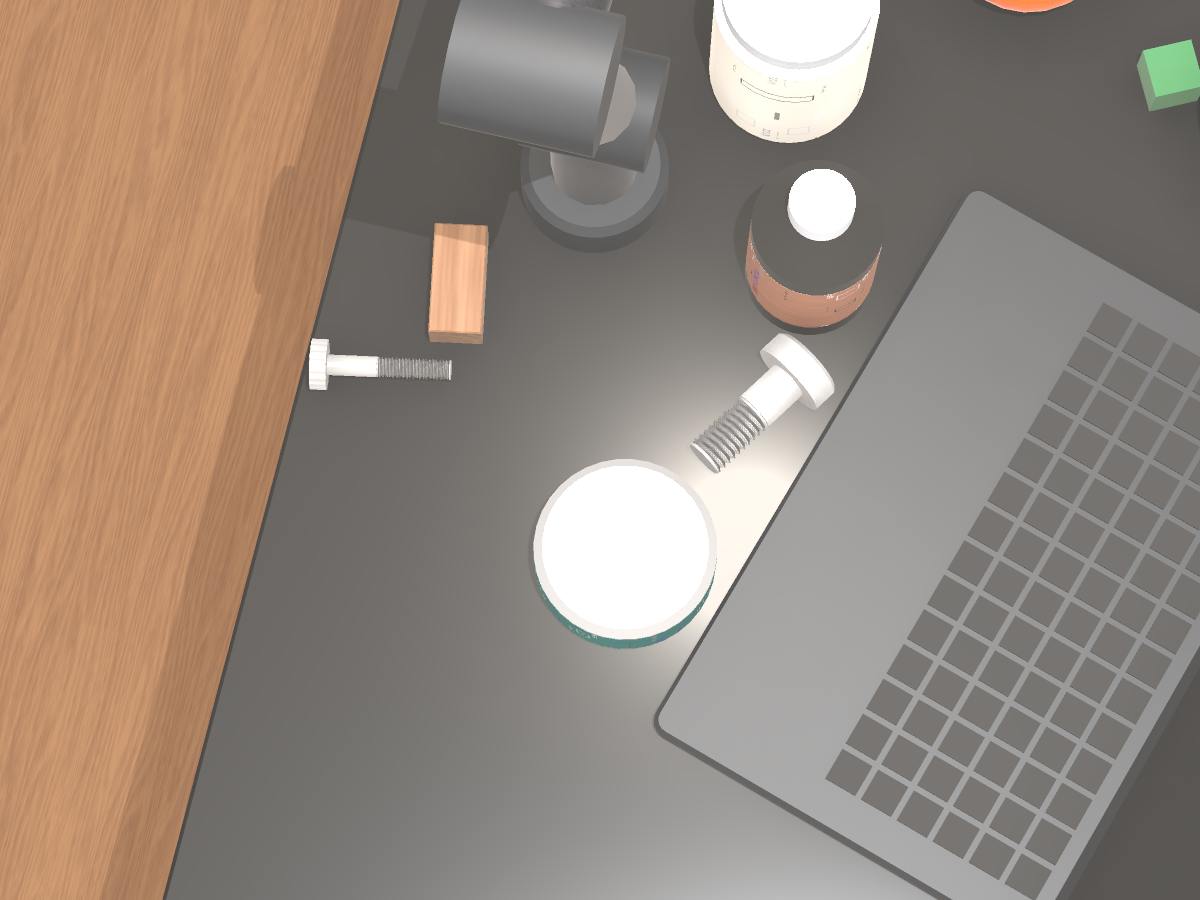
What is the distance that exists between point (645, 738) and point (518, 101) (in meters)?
0.513

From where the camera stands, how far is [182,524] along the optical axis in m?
2.623

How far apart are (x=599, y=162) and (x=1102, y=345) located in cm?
27.1

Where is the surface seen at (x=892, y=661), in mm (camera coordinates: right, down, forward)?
(136, 98, 1916)

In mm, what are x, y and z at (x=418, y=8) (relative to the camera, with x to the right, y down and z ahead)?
(-88, -213, 1996)

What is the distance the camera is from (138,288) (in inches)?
104.56

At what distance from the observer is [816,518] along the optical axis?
1.930 metres

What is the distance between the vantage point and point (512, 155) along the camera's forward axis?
1.981 metres

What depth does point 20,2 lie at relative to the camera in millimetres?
2697

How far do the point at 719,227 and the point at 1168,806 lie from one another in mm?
351

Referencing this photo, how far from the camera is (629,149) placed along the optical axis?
1.827 m

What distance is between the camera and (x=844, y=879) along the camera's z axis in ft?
6.255

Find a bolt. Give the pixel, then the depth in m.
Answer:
(366, 366), 1.941 m

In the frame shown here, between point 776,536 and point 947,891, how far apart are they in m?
0.183

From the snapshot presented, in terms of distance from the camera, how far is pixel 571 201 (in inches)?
76.35
